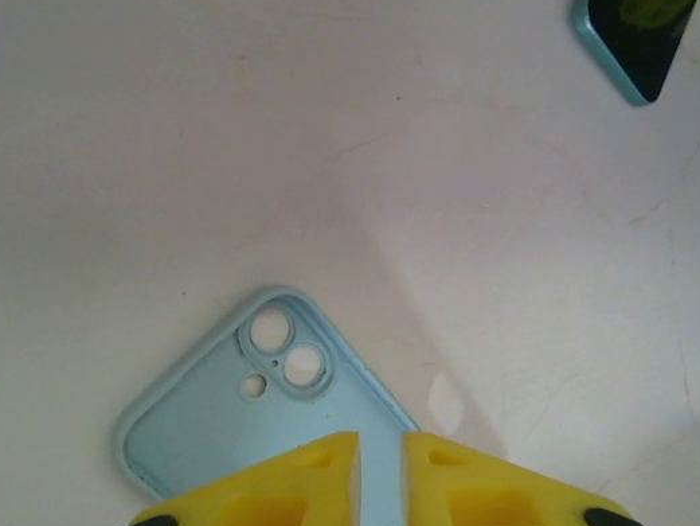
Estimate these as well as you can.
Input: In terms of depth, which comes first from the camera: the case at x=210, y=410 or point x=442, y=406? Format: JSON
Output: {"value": "case at x=210, y=410"}
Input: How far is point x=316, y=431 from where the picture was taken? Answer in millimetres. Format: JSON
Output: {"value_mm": 185}
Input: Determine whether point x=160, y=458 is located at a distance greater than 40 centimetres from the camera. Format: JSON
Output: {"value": false}
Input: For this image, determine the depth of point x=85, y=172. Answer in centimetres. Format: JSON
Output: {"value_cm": 15.4}
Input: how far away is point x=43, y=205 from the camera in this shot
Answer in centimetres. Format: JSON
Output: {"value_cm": 14.9}
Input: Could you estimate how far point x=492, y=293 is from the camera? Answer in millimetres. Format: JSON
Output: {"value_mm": 225}
